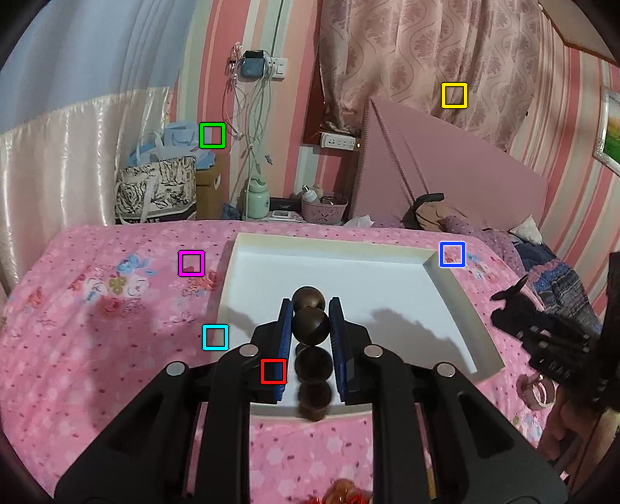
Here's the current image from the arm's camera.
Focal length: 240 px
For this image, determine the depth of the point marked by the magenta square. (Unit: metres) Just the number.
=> 0.296
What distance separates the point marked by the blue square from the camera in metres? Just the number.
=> 0.422
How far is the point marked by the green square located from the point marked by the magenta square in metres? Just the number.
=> 0.752
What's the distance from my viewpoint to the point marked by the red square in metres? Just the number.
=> 0.072
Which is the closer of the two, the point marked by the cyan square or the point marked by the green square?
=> point marked by the cyan square
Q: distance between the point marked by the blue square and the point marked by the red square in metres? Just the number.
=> 0.462
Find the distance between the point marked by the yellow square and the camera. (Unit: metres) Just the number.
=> 0.833
